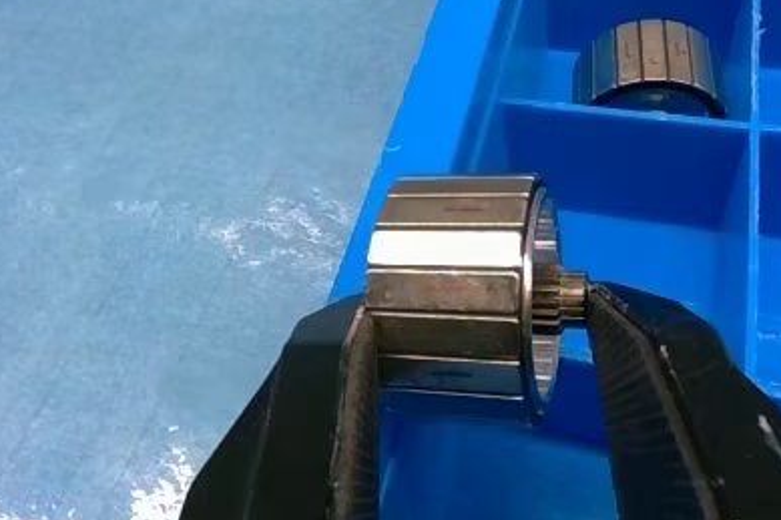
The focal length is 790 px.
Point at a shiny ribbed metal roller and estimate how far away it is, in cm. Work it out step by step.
Pixel: (468, 296)
Edges: (453, 392), (496, 177)
Span in pixels = √((496 − 453)² + (392 − 177)²) = 219 px
Actual span ≈ 2.8 cm
Distance = focal length × actual span ÷ span in pixels = 790 × 2.8 ÷ 219 = 10.1 cm
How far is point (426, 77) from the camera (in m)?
0.15
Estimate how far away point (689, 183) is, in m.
0.17
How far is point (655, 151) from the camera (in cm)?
16.5
